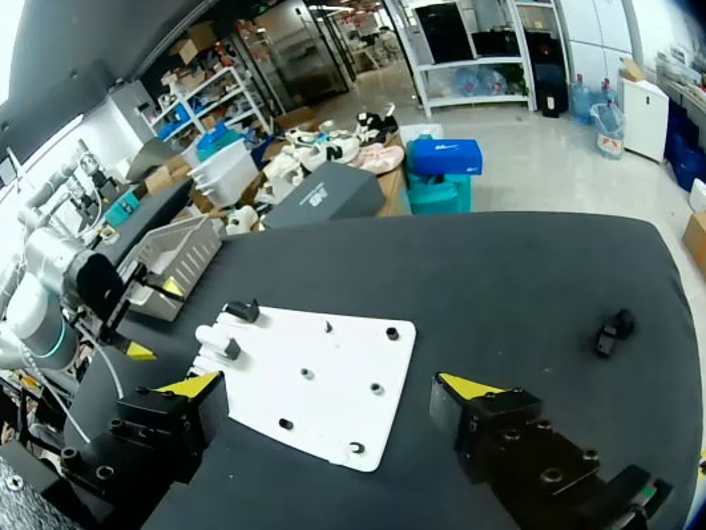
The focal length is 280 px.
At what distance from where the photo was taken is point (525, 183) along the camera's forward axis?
1.51m

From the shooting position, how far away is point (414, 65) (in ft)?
7.62

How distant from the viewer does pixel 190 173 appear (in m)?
1.56

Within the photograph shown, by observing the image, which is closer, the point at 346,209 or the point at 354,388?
the point at 354,388

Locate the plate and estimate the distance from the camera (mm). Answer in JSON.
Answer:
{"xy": [338, 399], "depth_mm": 255}

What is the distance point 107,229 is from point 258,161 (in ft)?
5.48

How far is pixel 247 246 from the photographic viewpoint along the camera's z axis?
533mm

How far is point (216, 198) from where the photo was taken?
1.73 metres

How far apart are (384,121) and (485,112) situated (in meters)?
1.93

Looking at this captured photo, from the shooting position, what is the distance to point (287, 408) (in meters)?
0.26

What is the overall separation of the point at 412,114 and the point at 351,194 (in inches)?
104.52

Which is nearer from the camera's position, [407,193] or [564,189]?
[407,193]

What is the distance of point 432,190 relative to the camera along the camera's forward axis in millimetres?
1200

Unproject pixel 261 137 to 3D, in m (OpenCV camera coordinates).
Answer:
(-1.196, -1.726, 3.340)

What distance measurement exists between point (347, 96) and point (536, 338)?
17.234 feet

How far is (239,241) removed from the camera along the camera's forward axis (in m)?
0.56

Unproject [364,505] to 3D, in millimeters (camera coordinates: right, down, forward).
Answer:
(16, 210, 179)
